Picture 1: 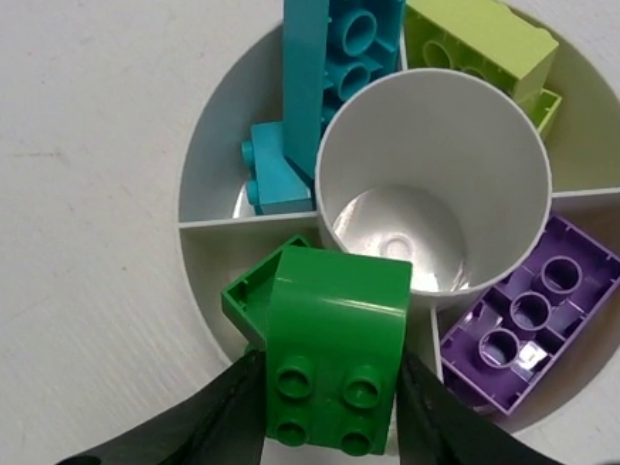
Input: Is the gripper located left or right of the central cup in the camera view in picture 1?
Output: left
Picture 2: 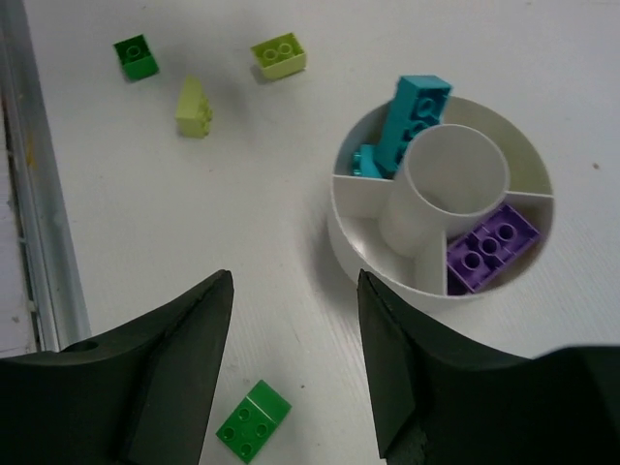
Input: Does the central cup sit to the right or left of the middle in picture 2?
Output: right
